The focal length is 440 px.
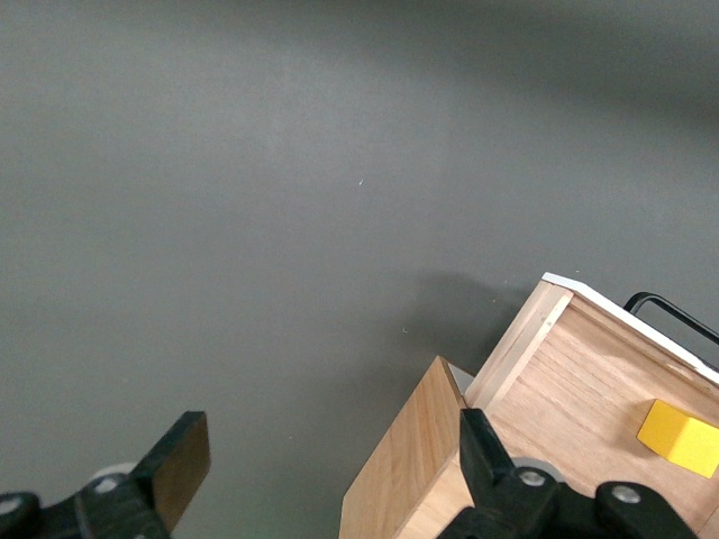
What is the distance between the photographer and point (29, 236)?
57.9 cm

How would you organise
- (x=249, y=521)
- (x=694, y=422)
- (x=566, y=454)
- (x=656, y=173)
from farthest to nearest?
1. (x=249, y=521)
2. (x=656, y=173)
3. (x=566, y=454)
4. (x=694, y=422)

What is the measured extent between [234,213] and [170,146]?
0.383ft

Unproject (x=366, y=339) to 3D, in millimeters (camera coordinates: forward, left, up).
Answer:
(589, -5, -88)

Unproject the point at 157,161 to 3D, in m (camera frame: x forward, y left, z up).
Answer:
(0.557, 0.264, 0.146)

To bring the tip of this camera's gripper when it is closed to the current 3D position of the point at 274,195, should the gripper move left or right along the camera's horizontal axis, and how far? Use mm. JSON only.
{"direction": "left", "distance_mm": 103}

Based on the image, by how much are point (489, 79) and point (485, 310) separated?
29.1 centimetres

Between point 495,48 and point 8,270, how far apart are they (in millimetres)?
700

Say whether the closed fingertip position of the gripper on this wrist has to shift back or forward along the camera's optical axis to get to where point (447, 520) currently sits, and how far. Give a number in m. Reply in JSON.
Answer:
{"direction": "forward", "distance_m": 0.233}

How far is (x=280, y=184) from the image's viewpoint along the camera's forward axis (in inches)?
21.95

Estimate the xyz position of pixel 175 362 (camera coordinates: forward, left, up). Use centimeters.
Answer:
(60.3, 26.0, -12.2)

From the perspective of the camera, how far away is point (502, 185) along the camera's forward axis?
21.63 inches

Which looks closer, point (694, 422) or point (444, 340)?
point (694, 422)

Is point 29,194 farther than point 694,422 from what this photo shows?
Yes

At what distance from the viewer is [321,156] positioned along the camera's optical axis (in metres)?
0.55

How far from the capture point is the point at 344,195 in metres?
0.56

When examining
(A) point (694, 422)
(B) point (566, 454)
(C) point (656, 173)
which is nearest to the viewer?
(A) point (694, 422)

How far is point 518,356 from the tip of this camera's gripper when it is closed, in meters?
0.29

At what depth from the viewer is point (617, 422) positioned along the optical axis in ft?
1.51

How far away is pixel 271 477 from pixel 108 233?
0.41 metres

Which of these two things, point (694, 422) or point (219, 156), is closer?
point (694, 422)

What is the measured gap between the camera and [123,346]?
23.68 inches

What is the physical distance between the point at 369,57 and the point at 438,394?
412 millimetres

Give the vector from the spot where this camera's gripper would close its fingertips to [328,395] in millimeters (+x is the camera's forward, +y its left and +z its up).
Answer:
(440, 37, -106)

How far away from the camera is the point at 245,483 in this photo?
631mm

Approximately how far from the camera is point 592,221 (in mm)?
553

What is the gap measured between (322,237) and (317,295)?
0.257 feet
